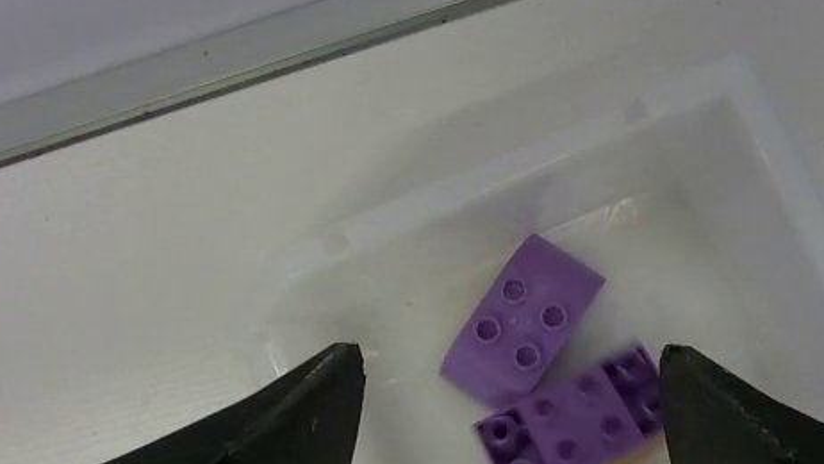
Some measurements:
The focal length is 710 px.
(1) Figure out the length of the purple brick at pixel (519, 327). Answer in metres.
Solution: Approx. 0.059 m.
(2) Let's figure out how wide the purple brick at pixel (519, 327) is. Answer in metres.
Solution: Approx. 0.031 m.
